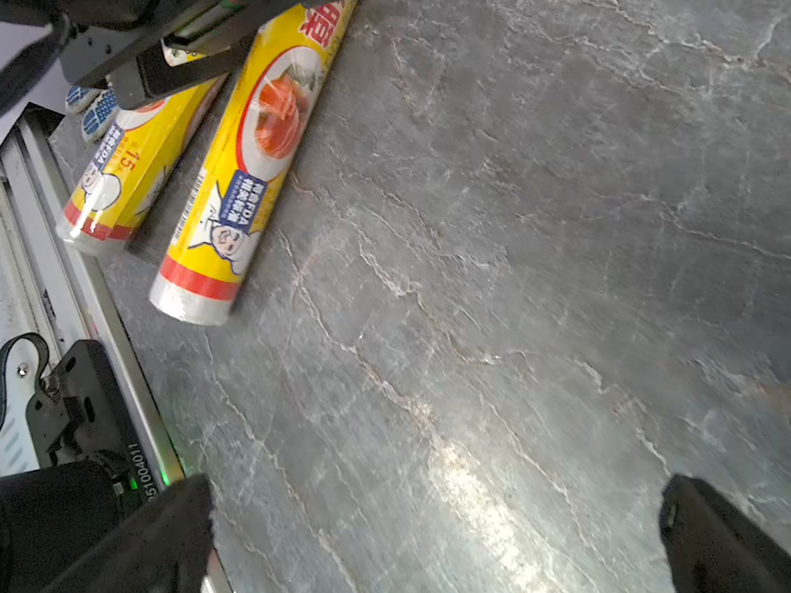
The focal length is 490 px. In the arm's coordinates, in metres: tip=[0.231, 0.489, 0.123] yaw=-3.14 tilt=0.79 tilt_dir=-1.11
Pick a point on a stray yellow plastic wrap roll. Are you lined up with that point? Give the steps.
Stray yellow plastic wrap roll: pixel (277, 91)
Going straight down, the gripper lands at: (544, 439)
Gap right in the image ≈ -0.124 m
Gap up in the image ≈ 0.153 m
Image right, in the arm's axes = (cos(yaw), sin(yaw)) = (cos(-3.14), sin(-3.14)) = (-1.000, -0.002)
Image up, in the arm's axes = (-sin(yaw), cos(yaw)) = (0.002, -1.000)
Move = gap right × image right + gap up × image up = -0.124 × (-1.000, -0.002) + 0.153 × (0.002, -1.000) = (0.124, -0.153) m
New position = tip + move = (0.231, 0.489) + (0.124, -0.153) = (0.355, 0.336) m
Distance to move = √(0.124² + (-0.153)²) = 0.197 m
Lined up (within 0.02 m)? 0.197 ≥ 0.02, so no
